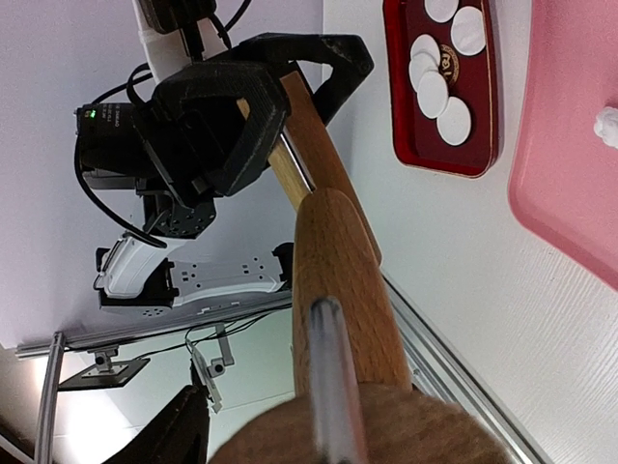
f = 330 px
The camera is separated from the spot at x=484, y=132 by 297 mm.
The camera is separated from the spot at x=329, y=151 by 138 mm.
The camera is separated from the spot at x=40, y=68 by 426 mm.
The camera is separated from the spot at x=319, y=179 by 133 mm.
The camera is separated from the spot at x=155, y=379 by 1410 mm.
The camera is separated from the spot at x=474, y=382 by 366 mm.
